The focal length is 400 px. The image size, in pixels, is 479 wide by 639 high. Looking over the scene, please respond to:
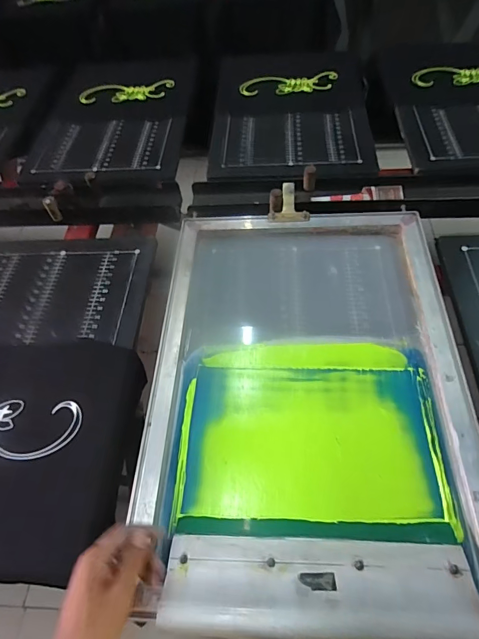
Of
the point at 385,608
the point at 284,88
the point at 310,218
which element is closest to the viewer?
the point at 385,608

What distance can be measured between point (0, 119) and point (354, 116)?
97.2cm

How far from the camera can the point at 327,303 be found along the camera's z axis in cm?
70.1

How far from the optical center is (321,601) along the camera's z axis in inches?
17.05

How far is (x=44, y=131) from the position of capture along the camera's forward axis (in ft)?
3.46

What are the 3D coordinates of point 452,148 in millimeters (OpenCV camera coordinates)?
(480, -385, 895)

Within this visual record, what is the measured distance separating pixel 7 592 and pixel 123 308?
1144 mm

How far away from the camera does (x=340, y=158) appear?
0.92 meters

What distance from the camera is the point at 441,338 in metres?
0.61

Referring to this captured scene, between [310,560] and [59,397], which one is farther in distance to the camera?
[59,397]

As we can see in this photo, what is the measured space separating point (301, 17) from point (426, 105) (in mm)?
741

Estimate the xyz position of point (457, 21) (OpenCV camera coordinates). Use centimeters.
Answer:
(102.5, -139.9, 186.3)

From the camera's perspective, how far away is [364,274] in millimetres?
718

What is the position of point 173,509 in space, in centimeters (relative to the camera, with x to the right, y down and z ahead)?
(-8.9, 25.8, 53.8)

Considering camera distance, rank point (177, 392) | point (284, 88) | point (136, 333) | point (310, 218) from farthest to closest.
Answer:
1. point (284, 88)
2. point (310, 218)
3. point (136, 333)
4. point (177, 392)

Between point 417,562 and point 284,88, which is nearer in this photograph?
point 417,562

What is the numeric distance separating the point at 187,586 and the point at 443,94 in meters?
1.19

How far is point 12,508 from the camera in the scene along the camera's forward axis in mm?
569

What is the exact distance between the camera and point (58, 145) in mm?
1017

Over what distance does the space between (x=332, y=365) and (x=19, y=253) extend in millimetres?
677

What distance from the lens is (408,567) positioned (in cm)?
45.4

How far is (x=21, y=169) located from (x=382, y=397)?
975 millimetres
